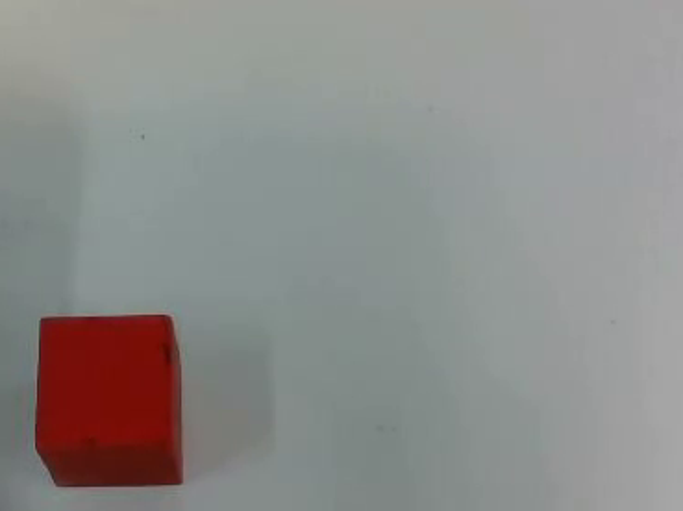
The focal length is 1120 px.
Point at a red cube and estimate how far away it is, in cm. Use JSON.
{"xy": [110, 400], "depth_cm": 39.0}
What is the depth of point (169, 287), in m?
0.463
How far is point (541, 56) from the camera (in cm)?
50.0
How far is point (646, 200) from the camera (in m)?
0.467
